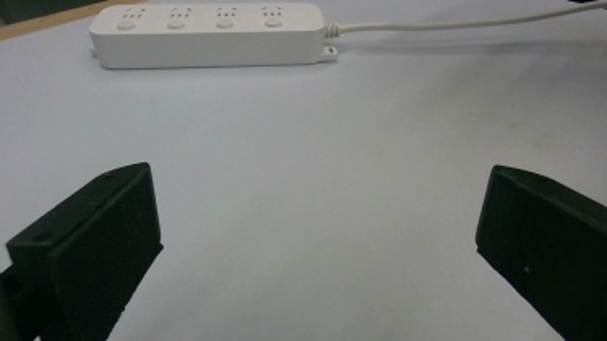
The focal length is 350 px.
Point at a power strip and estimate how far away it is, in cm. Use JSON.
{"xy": [146, 36], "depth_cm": 29.1}
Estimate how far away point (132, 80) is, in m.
0.301
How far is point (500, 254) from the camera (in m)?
0.077
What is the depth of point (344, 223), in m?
0.198
